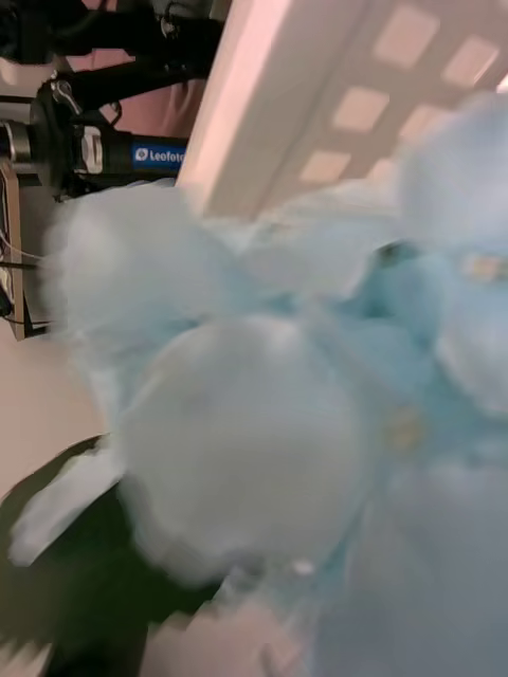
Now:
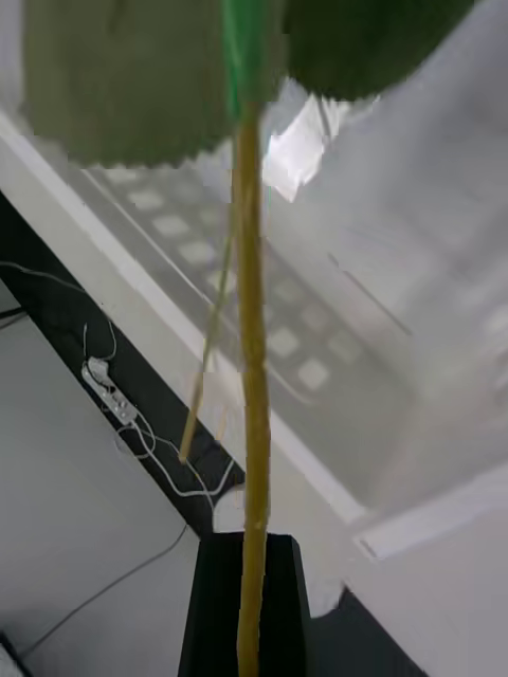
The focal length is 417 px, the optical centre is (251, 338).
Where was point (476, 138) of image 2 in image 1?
out of view
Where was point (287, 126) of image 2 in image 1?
out of view
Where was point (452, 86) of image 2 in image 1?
out of view
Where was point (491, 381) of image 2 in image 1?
out of view
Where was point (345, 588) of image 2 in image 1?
out of view
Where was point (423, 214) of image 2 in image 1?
out of view
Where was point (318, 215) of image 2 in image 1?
out of view
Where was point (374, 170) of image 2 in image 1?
out of view
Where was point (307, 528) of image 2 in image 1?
out of view
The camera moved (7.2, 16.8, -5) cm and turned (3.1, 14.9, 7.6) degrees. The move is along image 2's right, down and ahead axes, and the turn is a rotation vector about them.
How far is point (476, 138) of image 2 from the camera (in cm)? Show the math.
In image 1: out of view, so can't triangulate
Depth ≈ 20.8 cm
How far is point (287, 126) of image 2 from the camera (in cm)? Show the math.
In image 1: out of view, so can't triangulate
Depth ≈ 25.9 cm
